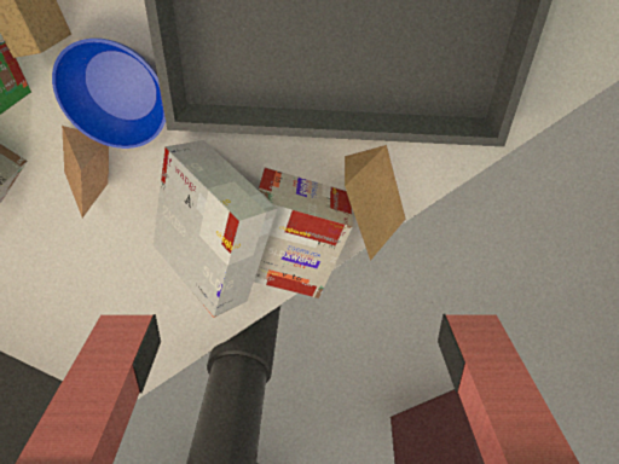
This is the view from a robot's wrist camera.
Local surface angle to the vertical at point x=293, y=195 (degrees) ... 0
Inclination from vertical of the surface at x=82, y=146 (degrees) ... 0
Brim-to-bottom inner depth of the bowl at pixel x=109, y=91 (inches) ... 1.0
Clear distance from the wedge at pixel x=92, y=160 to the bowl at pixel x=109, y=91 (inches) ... 0.5
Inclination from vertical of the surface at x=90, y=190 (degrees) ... 0
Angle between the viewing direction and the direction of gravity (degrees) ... 38
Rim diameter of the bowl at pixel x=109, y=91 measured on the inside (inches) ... 3.5
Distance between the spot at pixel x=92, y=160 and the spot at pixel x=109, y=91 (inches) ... 2.5
